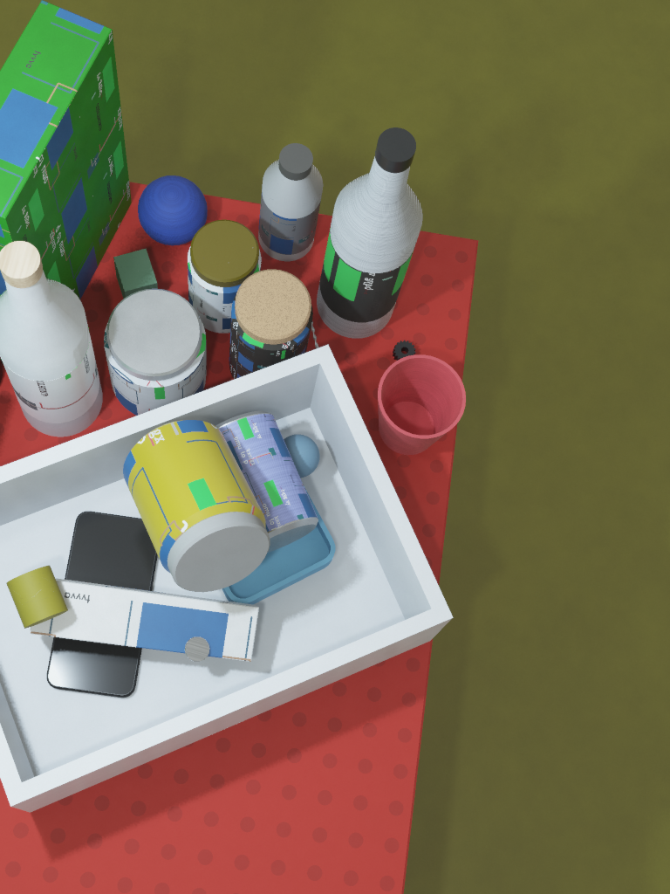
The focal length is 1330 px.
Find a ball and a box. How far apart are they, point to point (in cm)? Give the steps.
Ball: at (172, 209), depth ≈ 125.0 cm
Box: at (152, 620), depth ≈ 113.5 cm
Gap in the image plane ≈ 37.0 cm
Depth gap = 125.0 − 113.5 = 11.5 cm
Distance = √(gap in the image plane² + depth gap²) = √(37.0² + 11.5²) = 38.7 cm
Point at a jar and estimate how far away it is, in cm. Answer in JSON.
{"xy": [220, 270], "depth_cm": 117.5}
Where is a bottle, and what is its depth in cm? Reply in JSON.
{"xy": [46, 346], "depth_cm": 105.0}
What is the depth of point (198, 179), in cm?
206.1
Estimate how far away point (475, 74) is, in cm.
216.3
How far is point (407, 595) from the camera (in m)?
1.168
